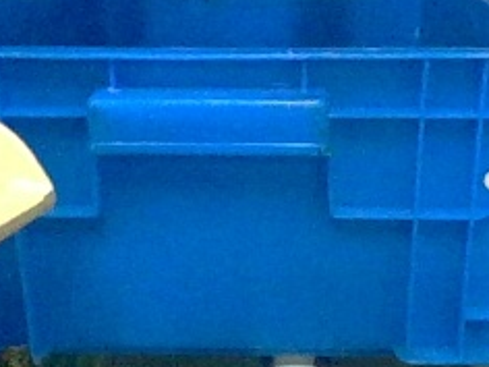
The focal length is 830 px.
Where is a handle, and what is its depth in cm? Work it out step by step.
Position in the image: (148, 121)
Endpoints: (90, 122), (326, 122)
Size in the image = 326 - 90 = 236 px
True size ~ 10.2 cm
Depth = focal length * true size / size in the image = 830 * 10.2 / 236 = 35.9 cm
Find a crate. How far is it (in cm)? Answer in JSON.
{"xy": [286, 142], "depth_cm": 36.3}
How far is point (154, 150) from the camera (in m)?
0.363
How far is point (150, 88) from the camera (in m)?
0.372
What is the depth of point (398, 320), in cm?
41.7
